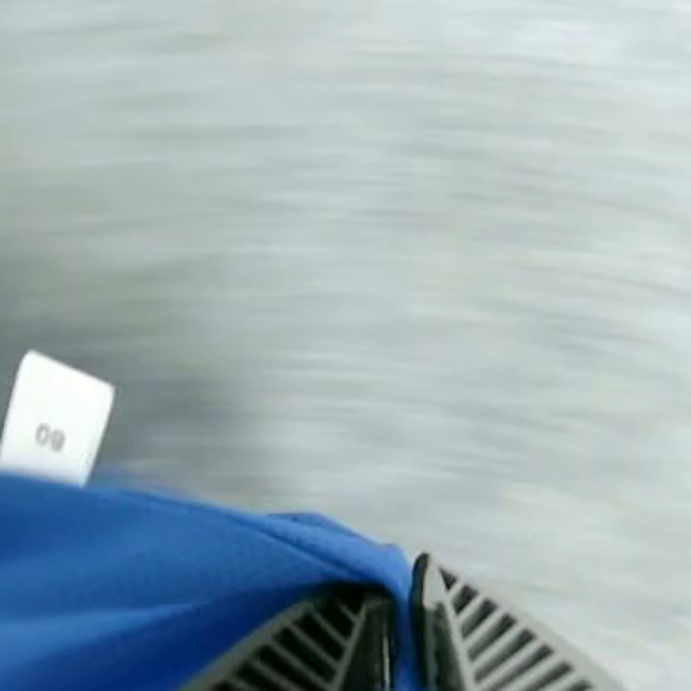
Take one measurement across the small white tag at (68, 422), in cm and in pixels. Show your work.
Physical size ≈ 1.6 cm
Edges: (9, 408), (104, 431)
Size in pixels = √((104 − 9)² + (431 − 408)²) = 98 px
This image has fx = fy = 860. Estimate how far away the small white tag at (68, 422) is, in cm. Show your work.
Distance from the camera = focal length × physical size ÷ size in pixels = 860 × 1.6 ÷ 98 = 14.0 cm
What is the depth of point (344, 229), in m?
0.15
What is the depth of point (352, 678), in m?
0.11
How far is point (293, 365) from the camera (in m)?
0.15
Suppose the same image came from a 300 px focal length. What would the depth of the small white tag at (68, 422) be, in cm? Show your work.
Distance from the camera = focal length × physical size ÷ size in pixels = 300 × 1.6 ÷ 98 = 4.9 cm
